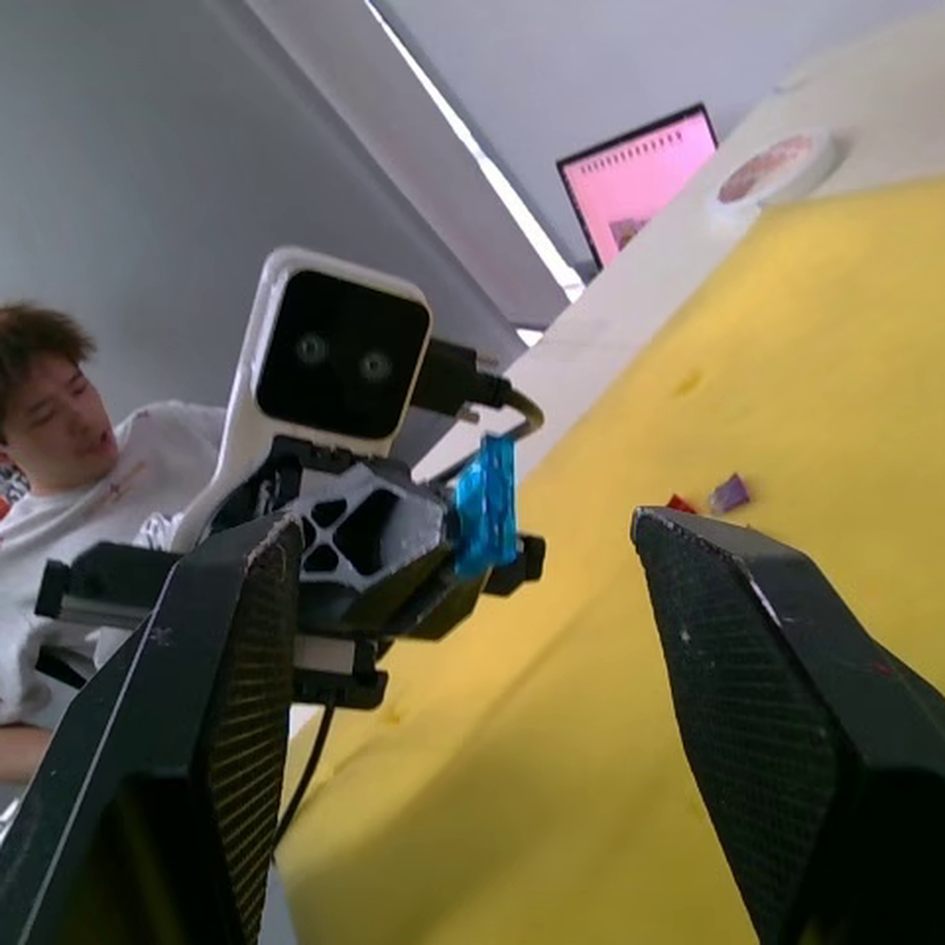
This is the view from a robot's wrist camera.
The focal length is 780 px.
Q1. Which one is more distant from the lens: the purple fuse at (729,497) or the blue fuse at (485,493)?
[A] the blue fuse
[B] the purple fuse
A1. B

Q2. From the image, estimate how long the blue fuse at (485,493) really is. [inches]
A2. 0.7 inches

